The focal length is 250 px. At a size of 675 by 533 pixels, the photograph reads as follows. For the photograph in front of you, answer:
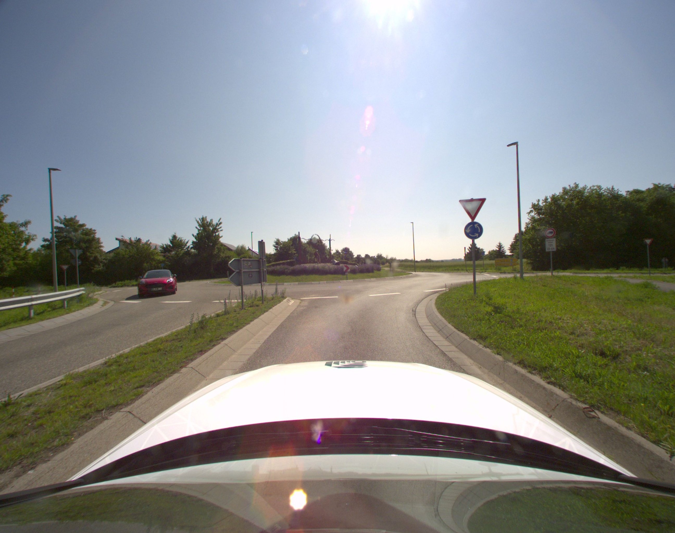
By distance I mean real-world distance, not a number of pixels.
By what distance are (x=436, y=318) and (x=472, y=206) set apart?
14.3 feet

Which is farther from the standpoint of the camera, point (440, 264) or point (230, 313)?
point (440, 264)

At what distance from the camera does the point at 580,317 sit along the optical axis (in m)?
5.34

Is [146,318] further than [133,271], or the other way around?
[133,271]

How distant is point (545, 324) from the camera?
4.91 m

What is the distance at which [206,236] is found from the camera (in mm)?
44093

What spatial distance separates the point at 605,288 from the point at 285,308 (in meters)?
16.6

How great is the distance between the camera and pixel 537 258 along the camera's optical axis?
39.3m

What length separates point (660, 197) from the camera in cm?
3813

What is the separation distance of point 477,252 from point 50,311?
40.1 m

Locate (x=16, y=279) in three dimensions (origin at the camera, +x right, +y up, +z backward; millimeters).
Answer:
(-49965, -2206, -38686)

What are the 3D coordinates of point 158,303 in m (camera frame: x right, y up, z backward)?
(-8.29, -1.71, -11.42)

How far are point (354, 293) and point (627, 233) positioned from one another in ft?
170

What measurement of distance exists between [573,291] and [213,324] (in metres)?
14.1

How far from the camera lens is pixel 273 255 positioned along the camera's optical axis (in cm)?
5600

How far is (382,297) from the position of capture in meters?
10.6

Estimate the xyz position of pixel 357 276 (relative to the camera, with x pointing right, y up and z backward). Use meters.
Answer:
(1.31, -0.96, -22.07)

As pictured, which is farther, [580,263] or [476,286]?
[580,263]

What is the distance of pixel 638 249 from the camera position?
38368mm

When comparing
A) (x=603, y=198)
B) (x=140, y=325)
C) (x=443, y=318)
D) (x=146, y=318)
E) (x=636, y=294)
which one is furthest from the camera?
(x=603, y=198)

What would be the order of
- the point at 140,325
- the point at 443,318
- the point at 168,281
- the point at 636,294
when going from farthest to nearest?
the point at 168,281
the point at 636,294
the point at 140,325
the point at 443,318

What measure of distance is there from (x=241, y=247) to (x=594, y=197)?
6178 centimetres

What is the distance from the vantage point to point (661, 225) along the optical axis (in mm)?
37322
